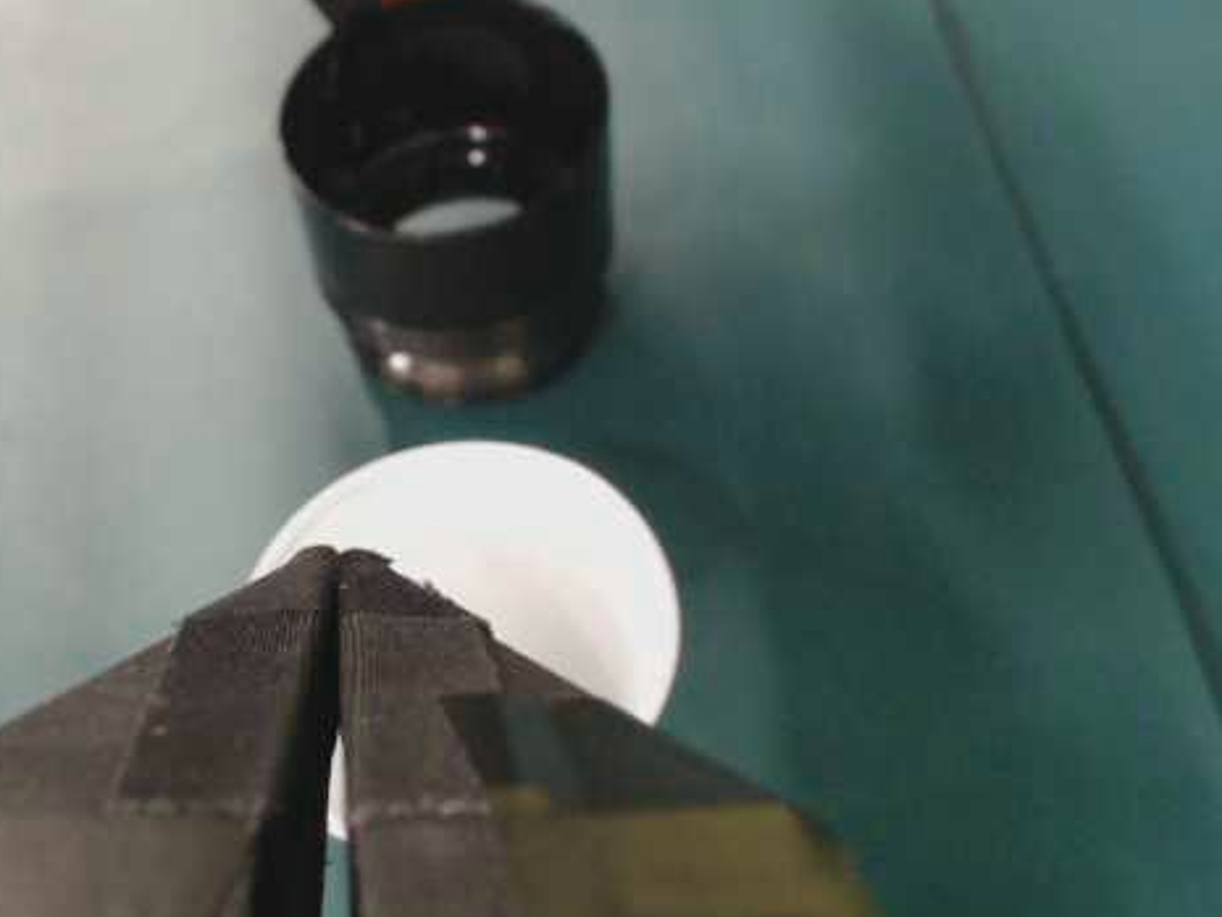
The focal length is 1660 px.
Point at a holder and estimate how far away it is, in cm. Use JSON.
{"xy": [448, 195], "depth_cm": 38.1}
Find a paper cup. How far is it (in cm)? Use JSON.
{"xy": [553, 579], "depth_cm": 34.9}
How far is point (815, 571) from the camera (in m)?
0.353
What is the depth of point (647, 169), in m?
0.417
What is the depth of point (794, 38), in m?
0.432
